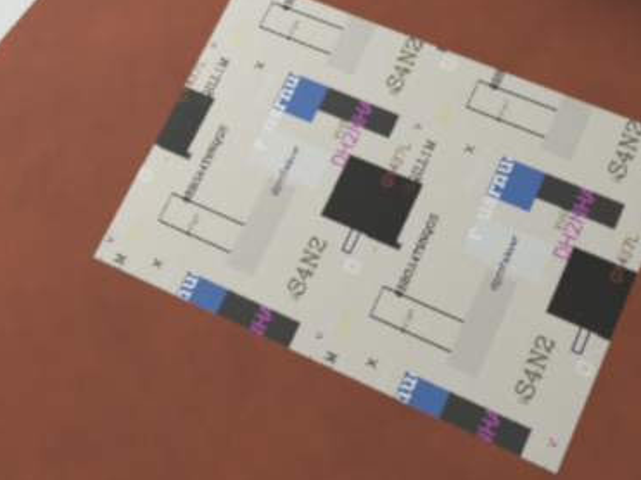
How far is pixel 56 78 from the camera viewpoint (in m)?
0.648

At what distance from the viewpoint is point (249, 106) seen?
0.632m

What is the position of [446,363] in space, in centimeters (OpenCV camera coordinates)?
(7.2, 7.0, 58.1)

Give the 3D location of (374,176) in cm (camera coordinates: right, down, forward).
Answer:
(3.2, -3.8, 61.4)

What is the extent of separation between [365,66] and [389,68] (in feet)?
0.050

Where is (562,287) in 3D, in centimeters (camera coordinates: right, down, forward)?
(13.9, 2.7, 58.8)

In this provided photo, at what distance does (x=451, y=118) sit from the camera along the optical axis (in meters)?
0.620

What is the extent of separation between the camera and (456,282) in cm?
59.3

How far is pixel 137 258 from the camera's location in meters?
0.611

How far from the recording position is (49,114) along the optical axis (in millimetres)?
641

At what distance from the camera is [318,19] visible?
0.644 meters

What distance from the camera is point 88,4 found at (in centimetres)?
66.0

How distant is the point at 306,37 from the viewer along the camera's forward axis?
0.641 m

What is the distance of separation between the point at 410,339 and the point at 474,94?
15.7cm
